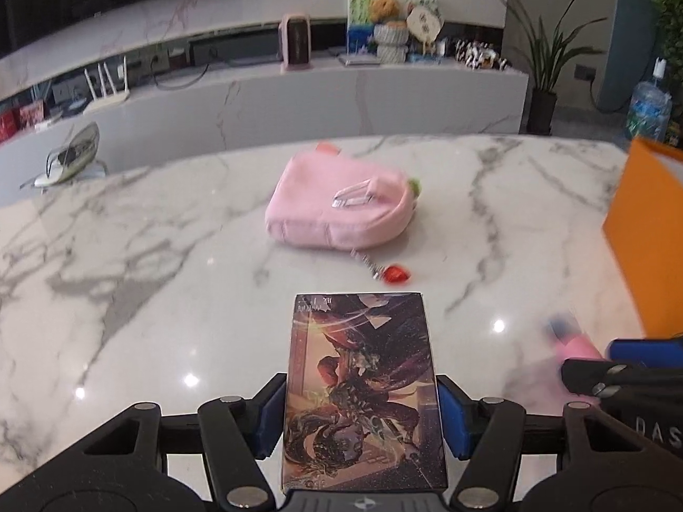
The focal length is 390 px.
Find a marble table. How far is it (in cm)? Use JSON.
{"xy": [125, 280], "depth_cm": 31.3}
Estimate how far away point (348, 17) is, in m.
1.378
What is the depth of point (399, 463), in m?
0.119
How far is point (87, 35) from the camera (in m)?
1.092
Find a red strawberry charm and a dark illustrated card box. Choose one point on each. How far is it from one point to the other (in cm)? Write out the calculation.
Red strawberry charm: pixel (397, 275), depth ≈ 31.1 cm
Dark illustrated card box: pixel (362, 391), depth ≈ 13.6 cm
Offset across the image ≈ 5.4 cm
Depth offset = 31.1 - 13.6 = 17.5 cm
Total distance = √(offset across the image² + depth offset²) = √(5.4² + 17.5²) = 18.3 cm
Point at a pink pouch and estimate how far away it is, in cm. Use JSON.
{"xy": [339, 212], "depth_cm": 31.5}
